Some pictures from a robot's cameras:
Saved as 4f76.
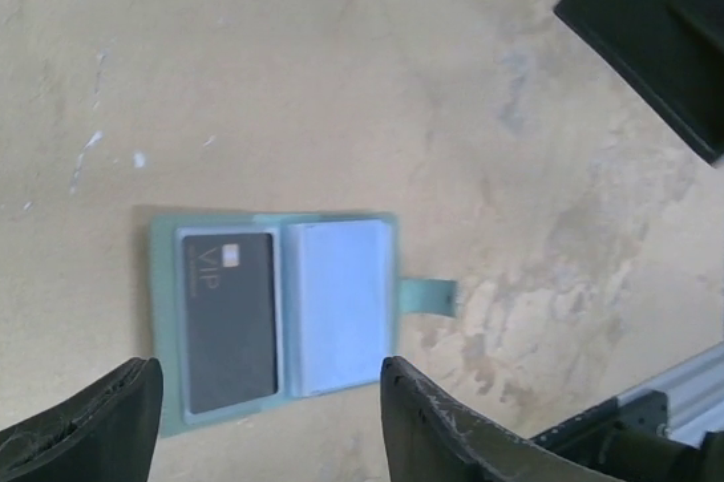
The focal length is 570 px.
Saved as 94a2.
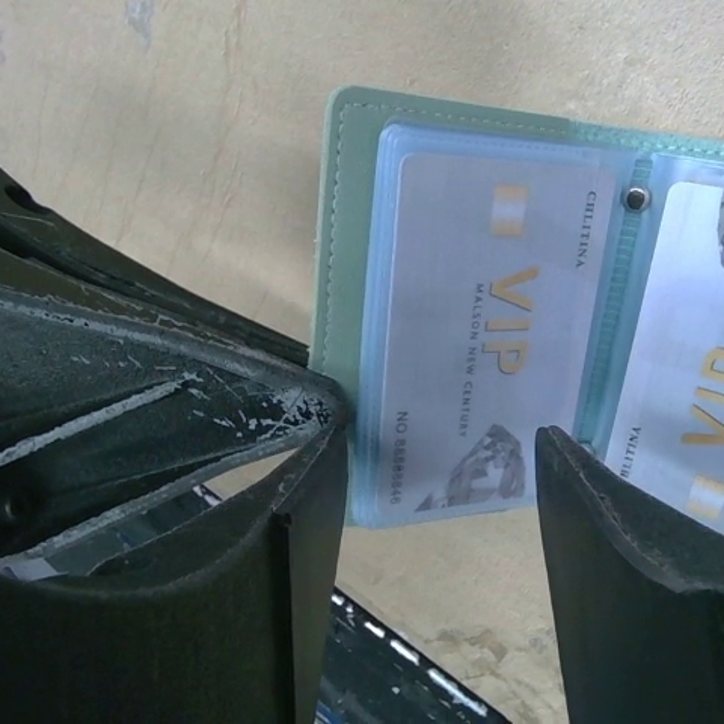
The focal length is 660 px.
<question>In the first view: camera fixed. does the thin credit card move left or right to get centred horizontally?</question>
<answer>right</answer>
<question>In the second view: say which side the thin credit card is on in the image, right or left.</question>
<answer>right</answer>
